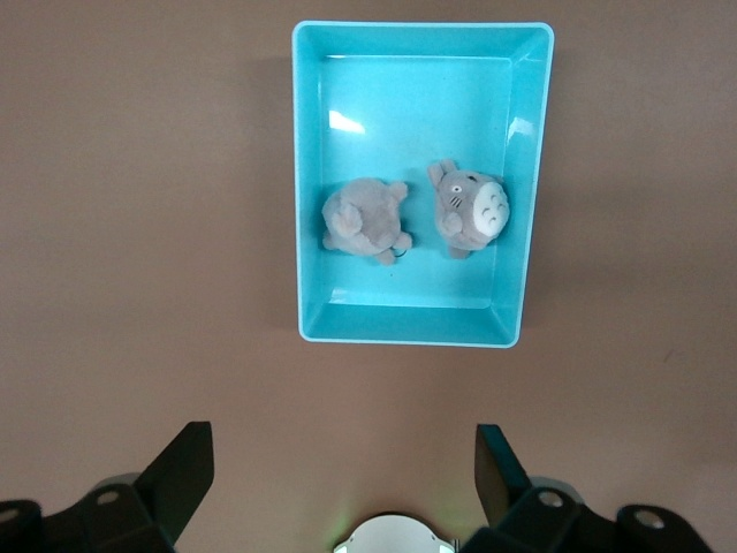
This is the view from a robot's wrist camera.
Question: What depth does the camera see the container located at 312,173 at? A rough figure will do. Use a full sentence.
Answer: The depth of the container located at 312,173 is 51 cm.

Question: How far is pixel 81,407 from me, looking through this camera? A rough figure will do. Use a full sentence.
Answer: Along the camera's viewing axis, pixel 81,407 is 65 cm out.

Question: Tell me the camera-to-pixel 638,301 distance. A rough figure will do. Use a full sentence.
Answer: In camera coordinates, pixel 638,301 has a depth of 57 cm.

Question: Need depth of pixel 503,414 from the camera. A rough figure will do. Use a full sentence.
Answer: From where the picture was taken, pixel 503,414 is about 63 cm away.

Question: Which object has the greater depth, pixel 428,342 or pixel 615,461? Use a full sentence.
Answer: Comparing pixel 428,342 with pixel 615,461, the object at greater depth is pixel 615,461.

